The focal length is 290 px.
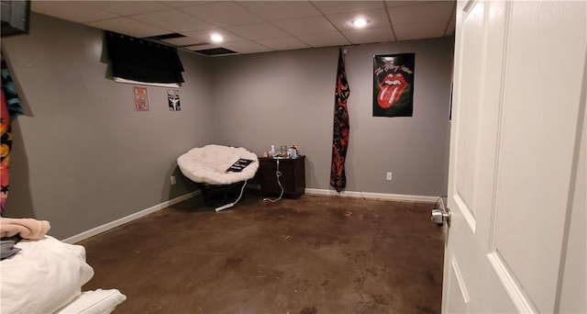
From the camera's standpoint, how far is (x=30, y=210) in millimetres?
2695

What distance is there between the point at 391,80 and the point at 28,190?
13.8 ft

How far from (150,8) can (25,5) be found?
5.55 ft

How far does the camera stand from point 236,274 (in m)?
2.42

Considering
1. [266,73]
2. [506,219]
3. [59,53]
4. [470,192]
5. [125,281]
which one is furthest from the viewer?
[266,73]

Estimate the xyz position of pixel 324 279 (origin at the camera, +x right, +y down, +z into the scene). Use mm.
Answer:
(240, 957, 2301)

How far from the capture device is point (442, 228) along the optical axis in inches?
124

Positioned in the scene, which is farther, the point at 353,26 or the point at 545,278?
the point at 353,26

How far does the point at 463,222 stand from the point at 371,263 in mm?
1805

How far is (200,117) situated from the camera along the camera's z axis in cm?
478

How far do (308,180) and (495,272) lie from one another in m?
4.10

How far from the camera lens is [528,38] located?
0.46 m

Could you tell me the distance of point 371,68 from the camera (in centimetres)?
410

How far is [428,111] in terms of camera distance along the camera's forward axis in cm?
395

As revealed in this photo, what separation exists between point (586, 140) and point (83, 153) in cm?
379

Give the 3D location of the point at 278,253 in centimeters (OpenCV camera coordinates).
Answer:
(-14, 90, 274)

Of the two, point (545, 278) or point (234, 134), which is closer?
point (545, 278)

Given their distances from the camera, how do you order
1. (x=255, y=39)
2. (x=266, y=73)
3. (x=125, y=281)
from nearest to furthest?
(x=125, y=281) → (x=255, y=39) → (x=266, y=73)

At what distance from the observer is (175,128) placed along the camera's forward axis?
4305 millimetres

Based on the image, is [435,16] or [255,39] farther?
[255,39]

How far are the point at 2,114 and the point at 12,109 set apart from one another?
0.42ft

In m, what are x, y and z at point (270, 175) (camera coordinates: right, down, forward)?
(-0.36, 0.29, 4.48)

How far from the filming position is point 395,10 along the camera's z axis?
8.93 feet
